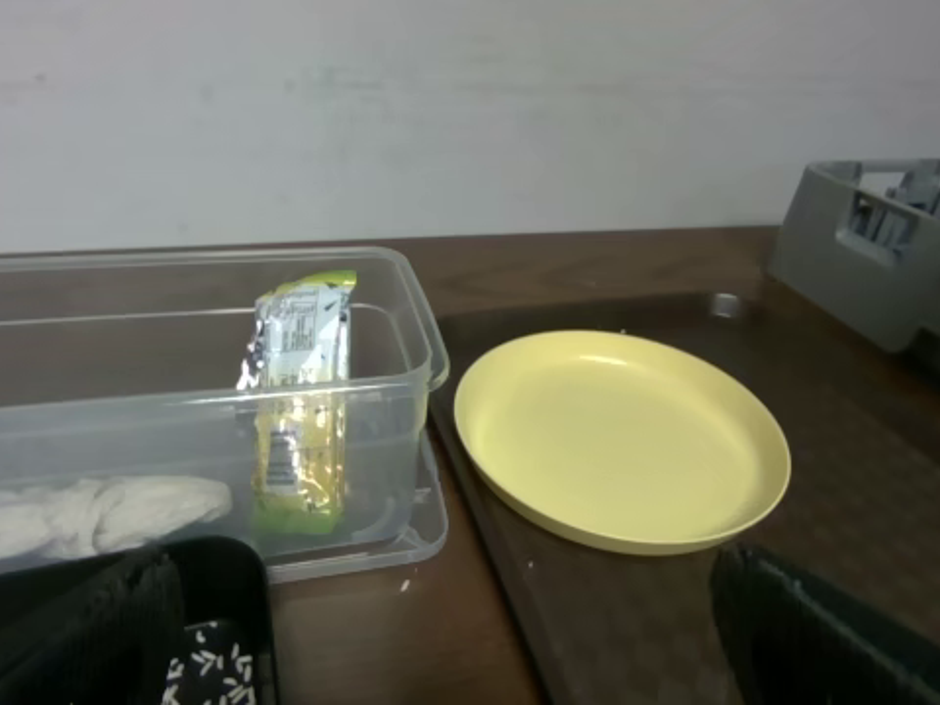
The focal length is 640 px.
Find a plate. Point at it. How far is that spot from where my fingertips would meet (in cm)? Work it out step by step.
Where the fingertips would meet: at (436, 579), depth ≈ 9.5 cm
Plate: at (627, 447), depth ≈ 36.5 cm
Ahead = object depth - fingertip depth = 36.5 - 9.5 = 27.0 cm
Right of the fingertips ≈ 10.7 cm
Down from the fingertips ≈ 2.0 cm
Total distance = √(ahead² + right² + down²) = √(27.0² + 10.7² + 2.0²) = 29.1 cm
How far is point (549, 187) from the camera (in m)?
0.621
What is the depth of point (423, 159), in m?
0.582
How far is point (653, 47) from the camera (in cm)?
57.2
